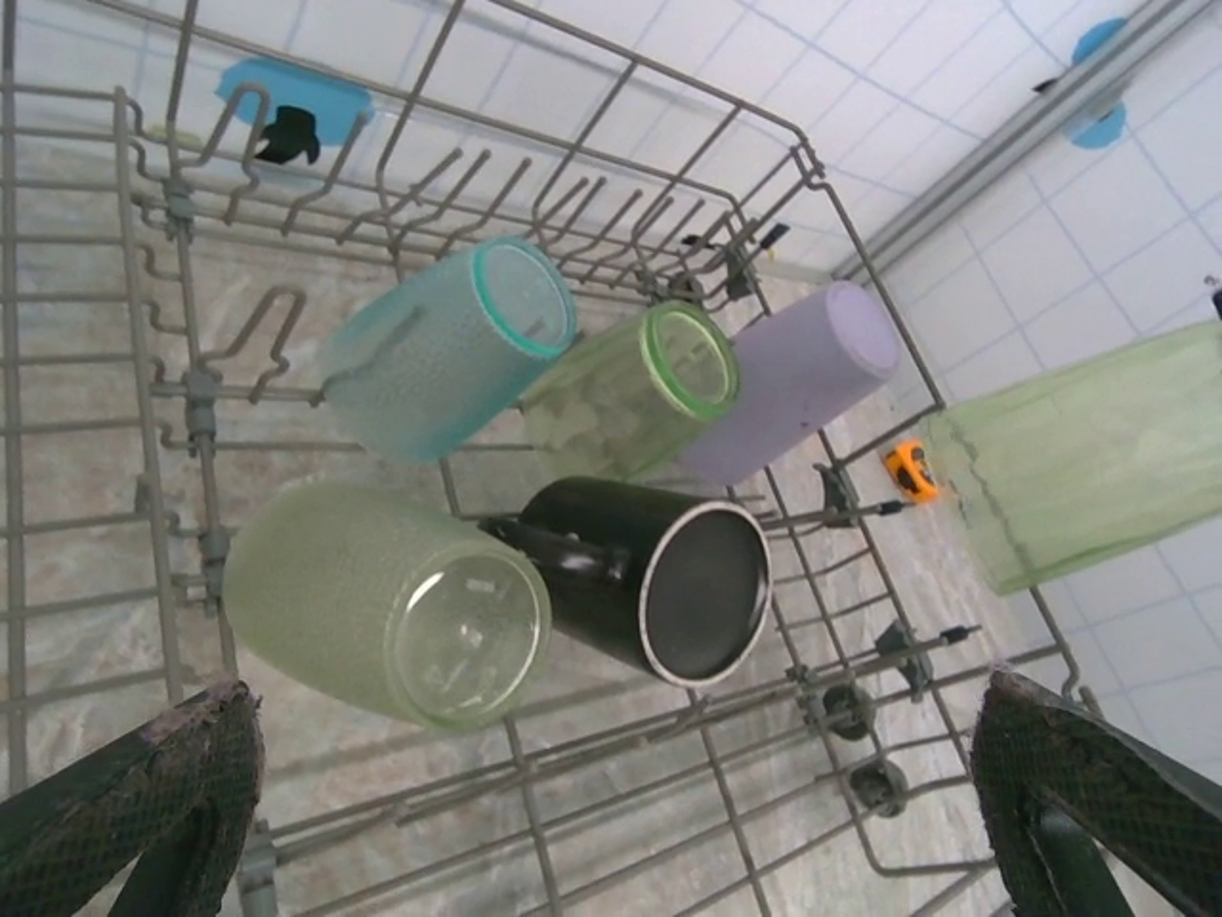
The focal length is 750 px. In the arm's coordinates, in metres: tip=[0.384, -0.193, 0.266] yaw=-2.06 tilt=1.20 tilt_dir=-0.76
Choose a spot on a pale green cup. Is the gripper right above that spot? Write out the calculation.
Pale green cup: at (1089, 459)
Spot straight below the gripper: (218, 904)
Gap right in the image ~ 0.233 m
Gap up in the image ~ 0.142 m
Image right, in the arm's axes = (cos(yaw), sin(yaw)) = (cos(-2.06), sin(-2.06)) = (-0.470, -0.883)
Image up, in the arm's axes = (-sin(yaw), cos(yaw)) = (0.883, -0.470)
Move = gap right * image right + gap up * image up = 0.233 * (-0.470, -0.883) + 0.142 * (0.883, -0.470) = (0.016, -0.272) m
Goal = tip + move = (0.384, -0.193) + (0.016, -0.272) = (0.400, -0.465) m
Distance to move = sqrt(0.016**2 + (-0.272)**2) = 0.272 m
Lined up (within 0.02 m)? 0.272 >= 0.02, so no
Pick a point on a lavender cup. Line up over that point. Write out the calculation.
Lavender cup: at (793, 373)
Spot straight below the gripper: (218, 904)
Gap right in the image ~ 0.192 m
Gap up in the image ~ 0.245 m
Image right, in the arm's axes = (cos(yaw), sin(yaw)) = (cos(-2.06), sin(-2.06)) = (-0.470, -0.883)
Image up, in the arm's axes = (-sin(yaw), cos(yaw)) = (0.883, -0.470)
Move = gap right * image right + gap up * image up = 0.192 * (-0.470, -0.883) + 0.245 * (0.883, -0.470) = (0.126, -0.285) m
Goal = tip + move = (0.384, -0.193) + (0.126, -0.285) = (0.510, -0.478) m
Distance to move = sqrt(0.126**2 + (-0.285)**2) = 0.312 m
Lined up before moving (within 0.02 m)? 0.312 >= 0.02, so no
